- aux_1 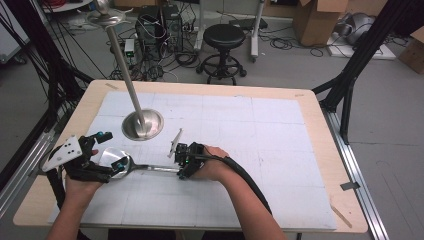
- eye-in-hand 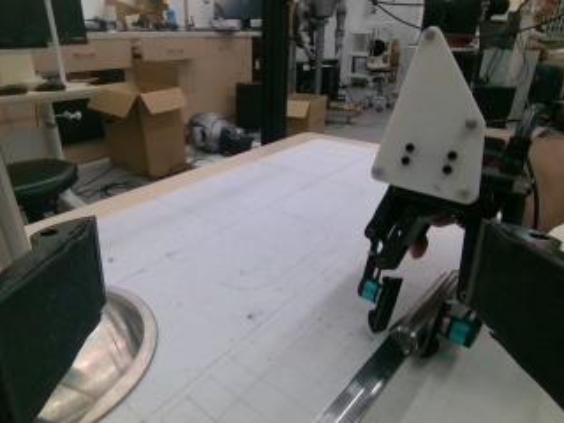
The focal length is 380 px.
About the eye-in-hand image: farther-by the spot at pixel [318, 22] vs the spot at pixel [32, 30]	2.1 m
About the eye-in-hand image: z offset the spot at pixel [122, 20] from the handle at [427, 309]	2.5 m
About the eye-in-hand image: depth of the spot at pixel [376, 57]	4.6 m
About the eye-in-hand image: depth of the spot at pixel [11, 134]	1.6 m
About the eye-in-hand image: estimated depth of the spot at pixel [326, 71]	4.0 m
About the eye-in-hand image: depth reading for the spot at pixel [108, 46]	2.4 m
